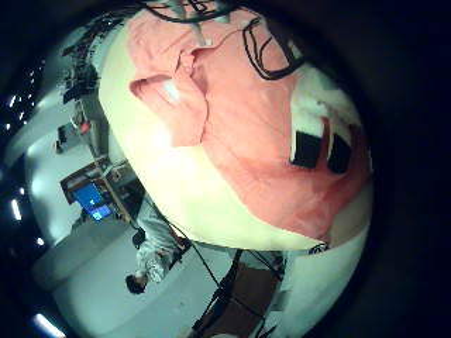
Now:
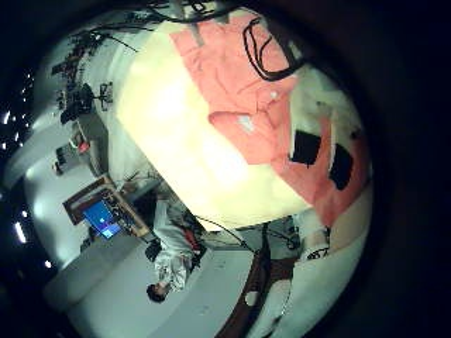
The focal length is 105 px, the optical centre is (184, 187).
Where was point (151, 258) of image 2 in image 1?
[137, 245]
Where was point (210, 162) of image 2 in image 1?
[170, 155]
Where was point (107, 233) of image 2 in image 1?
[97, 215]
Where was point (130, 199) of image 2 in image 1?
[116, 185]
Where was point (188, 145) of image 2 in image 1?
[146, 130]
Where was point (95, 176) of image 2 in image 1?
[93, 157]
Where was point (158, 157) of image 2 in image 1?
[125, 143]
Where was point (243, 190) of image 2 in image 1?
[212, 203]
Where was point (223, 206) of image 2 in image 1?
[189, 215]
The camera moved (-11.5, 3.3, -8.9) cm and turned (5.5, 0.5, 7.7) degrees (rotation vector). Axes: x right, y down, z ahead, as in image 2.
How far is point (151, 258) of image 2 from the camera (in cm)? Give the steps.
Match in image 1: (137, 245)
Lens distortion: too large to triangulate
Estimated depth ≈ 161.1 cm
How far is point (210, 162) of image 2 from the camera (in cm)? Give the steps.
Match in image 1: (170, 155)
Lens distortion: small
Corrected for the turn = (170, 155) rotated by (-5.5, -0.5, -7.7) degrees = (166, 168)
Shift in x = 166 − 210 = -44 px
Pixels from centre = 166 − 184 = -18 px
Depth = (focal length × move right − pixels from centre × move ahead) ÷ shift = (105 × (-11.5) − (-18) × (-8.9)) ÷ (-44) = (-1207.5 − 160.2) ÷ (-44) = -1367.7 ÷ (-44) = 31.1 cm
